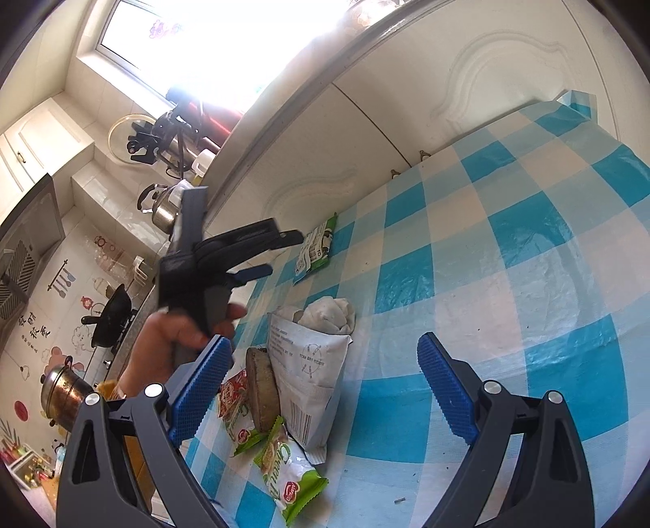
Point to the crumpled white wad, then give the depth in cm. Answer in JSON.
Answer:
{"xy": [331, 315], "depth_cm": 20.0}

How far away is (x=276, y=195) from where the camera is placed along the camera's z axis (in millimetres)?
409

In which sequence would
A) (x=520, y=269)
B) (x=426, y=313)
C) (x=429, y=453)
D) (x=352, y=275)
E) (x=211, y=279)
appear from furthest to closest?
(x=352, y=275) → (x=211, y=279) → (x=426, y=313) → (x=520, y=269) → (x=429, y=453)

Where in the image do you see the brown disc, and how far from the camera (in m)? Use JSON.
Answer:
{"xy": [262, 392], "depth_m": 0.184}

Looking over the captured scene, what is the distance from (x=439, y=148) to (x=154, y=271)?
1248mm

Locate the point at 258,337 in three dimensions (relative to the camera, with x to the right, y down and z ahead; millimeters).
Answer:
(-99, 99, 346)

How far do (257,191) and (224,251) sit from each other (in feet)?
0.783

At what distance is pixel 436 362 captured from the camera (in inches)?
3.56

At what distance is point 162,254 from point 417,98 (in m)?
1.204

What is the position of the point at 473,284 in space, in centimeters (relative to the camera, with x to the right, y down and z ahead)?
(9.8, 1.0, 14.6)

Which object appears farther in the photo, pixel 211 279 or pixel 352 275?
pixel 352 275

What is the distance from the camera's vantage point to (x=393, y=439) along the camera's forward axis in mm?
118

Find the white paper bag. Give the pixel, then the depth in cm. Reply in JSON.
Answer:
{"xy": [309, 366], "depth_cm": 15.9}

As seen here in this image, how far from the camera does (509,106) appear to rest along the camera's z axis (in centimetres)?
21.0

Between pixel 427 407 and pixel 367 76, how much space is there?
1.119 ft

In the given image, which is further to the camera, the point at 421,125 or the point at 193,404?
the point at 421,125

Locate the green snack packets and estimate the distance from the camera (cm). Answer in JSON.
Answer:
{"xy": [284, 467], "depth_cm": 12.8}

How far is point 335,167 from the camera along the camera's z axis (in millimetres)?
351

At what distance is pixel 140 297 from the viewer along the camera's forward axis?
101.4 centimetres

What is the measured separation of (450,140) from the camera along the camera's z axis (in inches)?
10.98

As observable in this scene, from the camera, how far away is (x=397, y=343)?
0.166m
